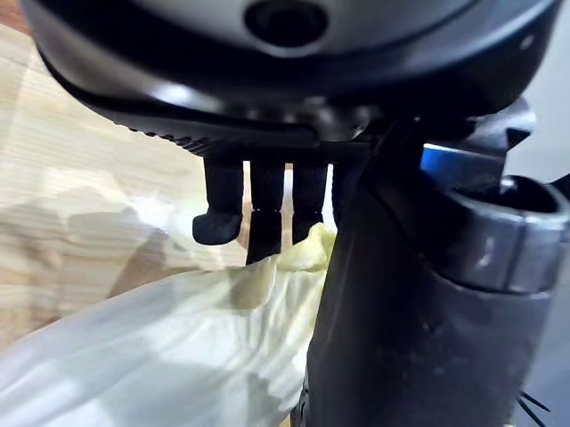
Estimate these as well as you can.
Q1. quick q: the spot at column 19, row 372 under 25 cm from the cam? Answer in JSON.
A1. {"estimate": true}

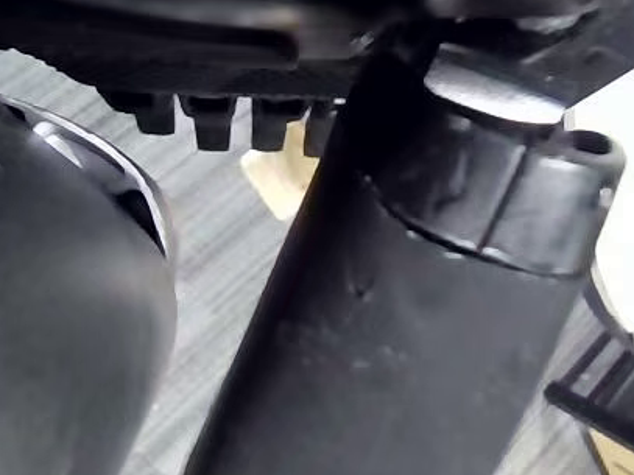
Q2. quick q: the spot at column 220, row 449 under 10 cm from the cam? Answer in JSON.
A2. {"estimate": true}

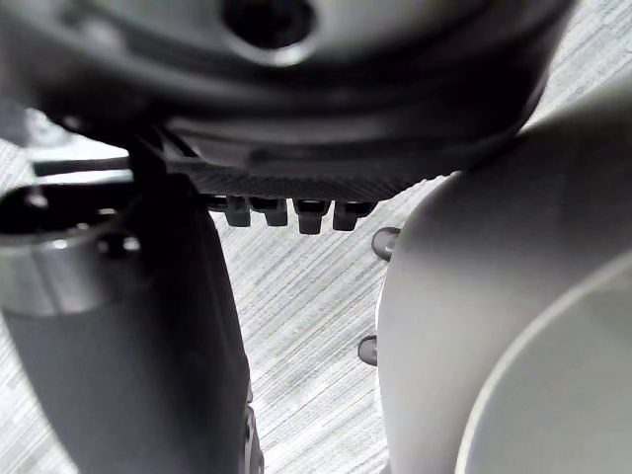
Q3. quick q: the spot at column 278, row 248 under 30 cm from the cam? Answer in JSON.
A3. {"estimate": false}

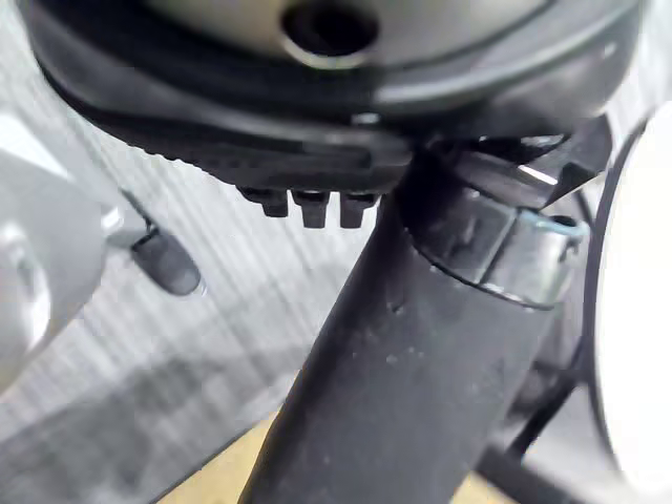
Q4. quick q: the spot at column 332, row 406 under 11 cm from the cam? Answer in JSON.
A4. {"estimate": true}

